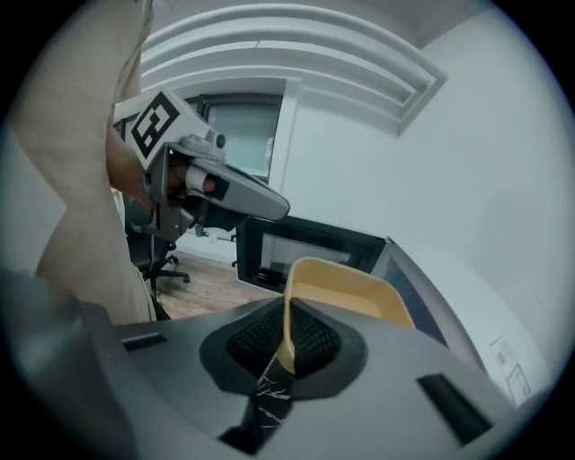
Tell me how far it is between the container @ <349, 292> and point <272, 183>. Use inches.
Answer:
~42.3 inches
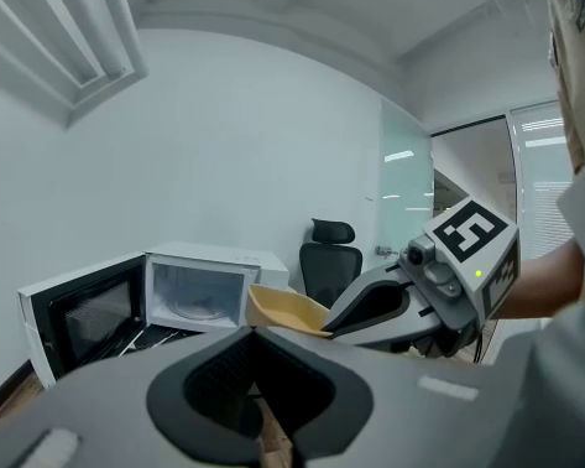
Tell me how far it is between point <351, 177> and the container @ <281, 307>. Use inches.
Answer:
~53.9 inches
